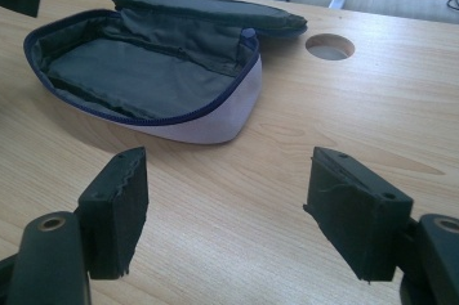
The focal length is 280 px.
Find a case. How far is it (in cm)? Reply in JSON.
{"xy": [152, 63], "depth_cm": 28.7}
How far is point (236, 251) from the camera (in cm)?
17.4
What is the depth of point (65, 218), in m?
0.067
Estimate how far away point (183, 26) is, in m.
0.289
